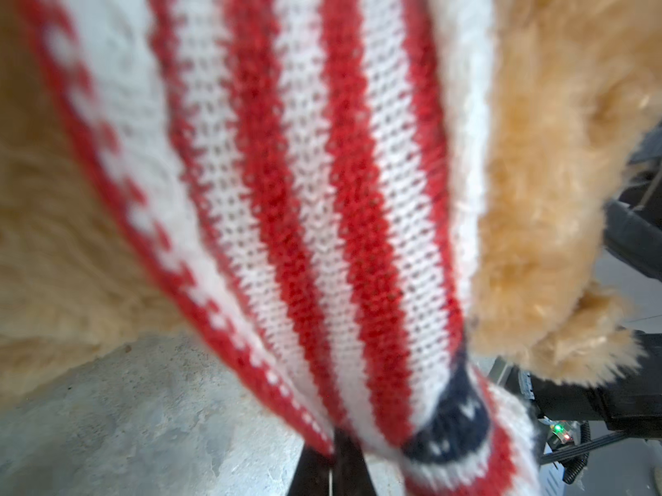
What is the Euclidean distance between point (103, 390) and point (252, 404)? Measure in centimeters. 8.4cm.
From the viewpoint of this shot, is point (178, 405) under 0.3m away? Yes.
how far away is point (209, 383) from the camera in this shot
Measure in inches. 6.9in.
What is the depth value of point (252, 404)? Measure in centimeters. 18.3cm.
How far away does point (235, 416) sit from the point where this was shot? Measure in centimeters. 17.6cm.
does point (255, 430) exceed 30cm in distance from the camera No.
